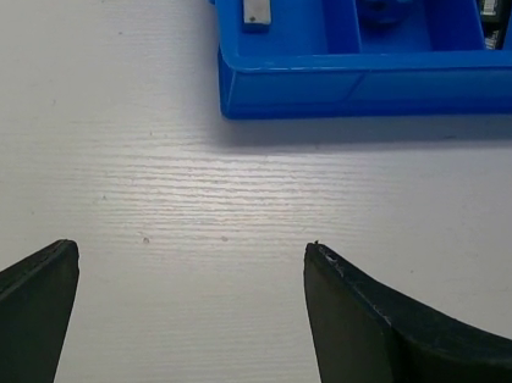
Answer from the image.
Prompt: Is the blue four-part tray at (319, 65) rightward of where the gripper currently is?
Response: yes

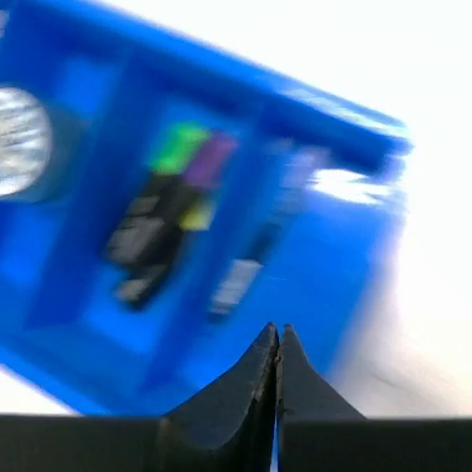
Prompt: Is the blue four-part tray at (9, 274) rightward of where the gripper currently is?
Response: no

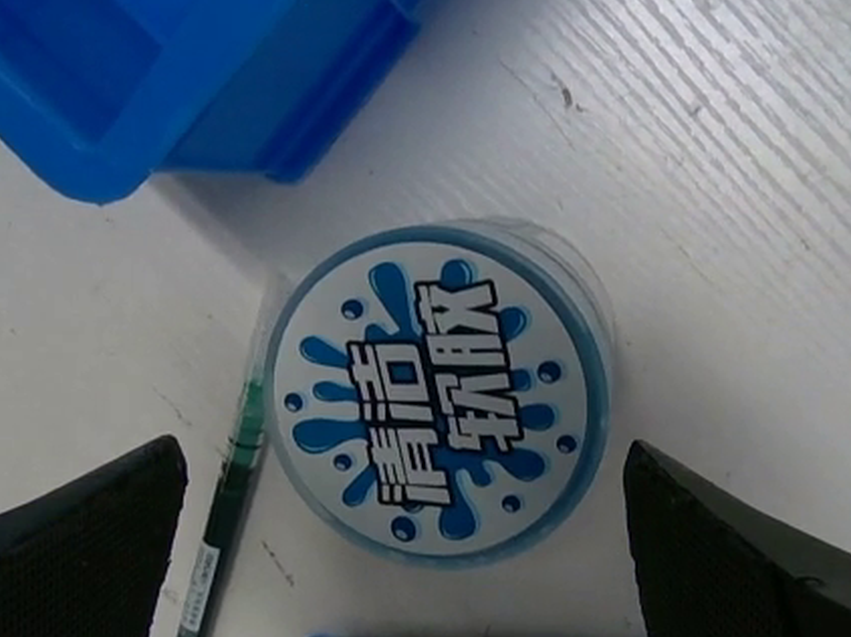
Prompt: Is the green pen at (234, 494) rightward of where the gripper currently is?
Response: no

